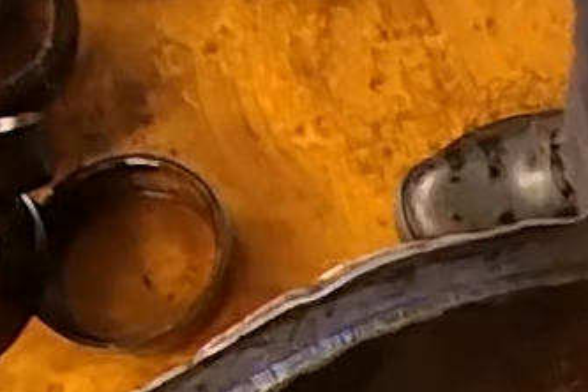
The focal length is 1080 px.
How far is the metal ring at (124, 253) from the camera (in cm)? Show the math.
Edges: (135, 154), (135, 352)
True size ≈ 12.7 cm
Apparent size = 352 - 154 = 198 px
Distance from the camera = focal length * true size / apparent size = 1080 * 12.7 / 198 = 69.3 cm
